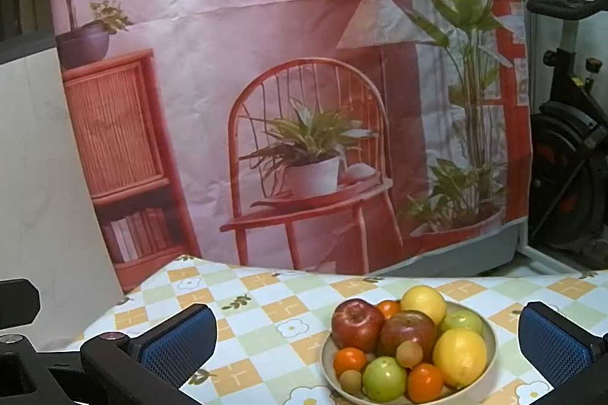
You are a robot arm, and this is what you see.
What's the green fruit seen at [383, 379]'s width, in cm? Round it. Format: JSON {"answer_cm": 4}
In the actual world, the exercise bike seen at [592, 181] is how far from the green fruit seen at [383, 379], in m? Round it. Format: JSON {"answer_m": 1.15}
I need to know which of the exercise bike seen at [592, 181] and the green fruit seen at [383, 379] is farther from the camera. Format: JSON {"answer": "exercise bike"}
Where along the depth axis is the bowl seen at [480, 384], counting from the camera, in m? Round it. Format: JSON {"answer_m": 0.45}
